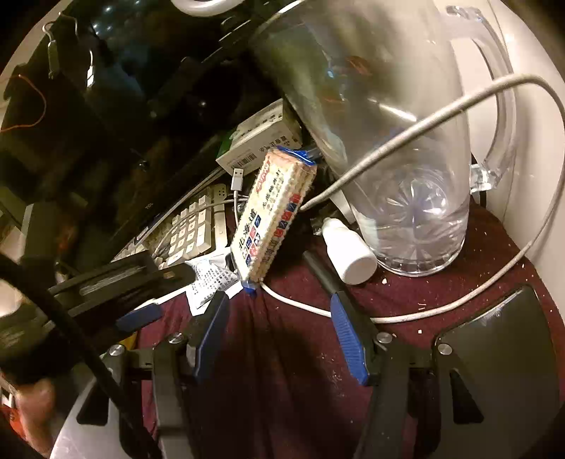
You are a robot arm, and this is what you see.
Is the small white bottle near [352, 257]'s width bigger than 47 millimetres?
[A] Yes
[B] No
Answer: [B] No
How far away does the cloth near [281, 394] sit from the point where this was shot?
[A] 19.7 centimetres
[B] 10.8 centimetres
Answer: [B] 10.8 centimetres
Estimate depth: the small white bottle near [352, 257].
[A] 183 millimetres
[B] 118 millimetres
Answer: [B] 118 millimetres
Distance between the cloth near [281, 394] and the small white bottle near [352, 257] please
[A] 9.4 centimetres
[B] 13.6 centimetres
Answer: [A] 9.4 centimetres
